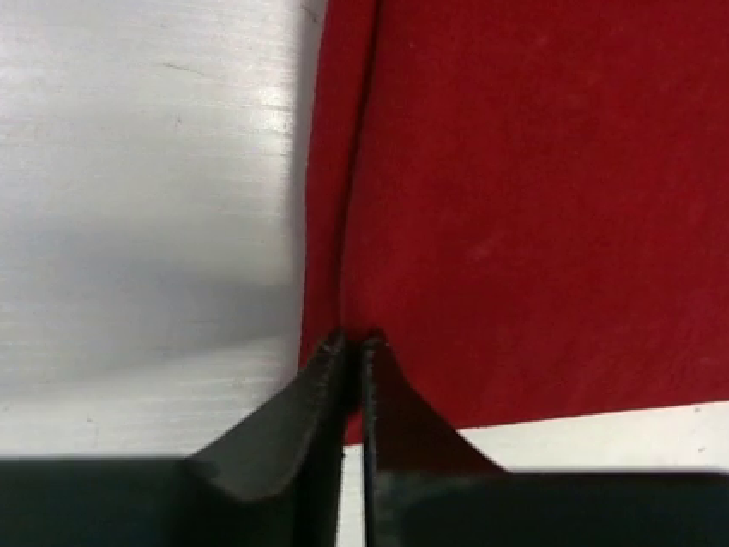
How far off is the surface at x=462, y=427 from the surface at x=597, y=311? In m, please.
About 0.049 m.
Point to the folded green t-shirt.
I can't spot any folded green t-shirt.
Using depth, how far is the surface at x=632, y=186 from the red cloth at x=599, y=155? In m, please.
About 0.014 m.
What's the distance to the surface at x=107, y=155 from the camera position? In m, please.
About 0.125 m.
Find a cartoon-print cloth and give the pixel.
I can't answer that: there isn't a cartoon-print cloth in the photo.
